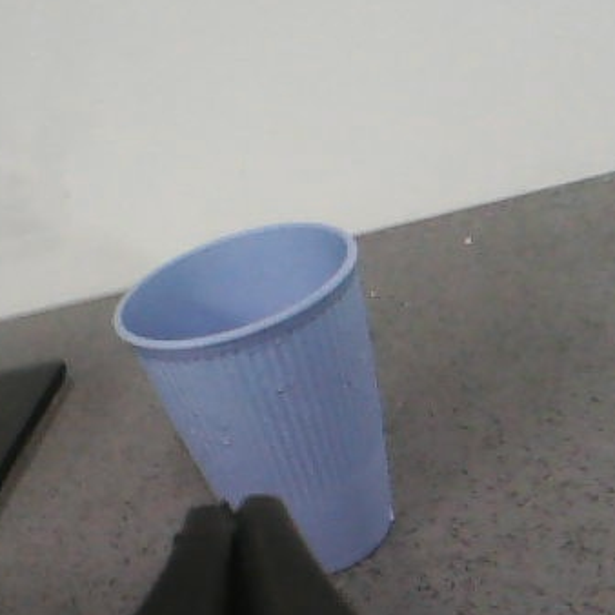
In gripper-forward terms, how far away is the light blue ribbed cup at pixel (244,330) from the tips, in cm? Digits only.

13.6

